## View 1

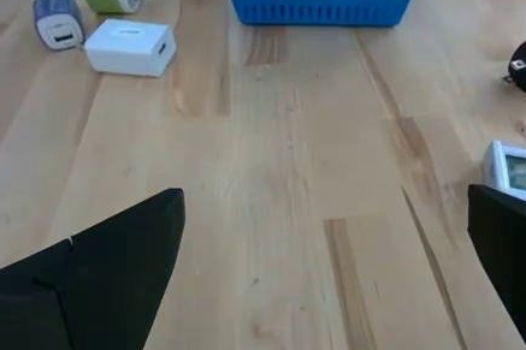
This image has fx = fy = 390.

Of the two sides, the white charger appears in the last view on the left.
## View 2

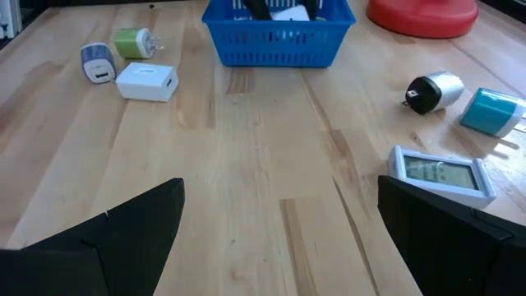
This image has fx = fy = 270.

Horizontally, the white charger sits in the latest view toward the left.
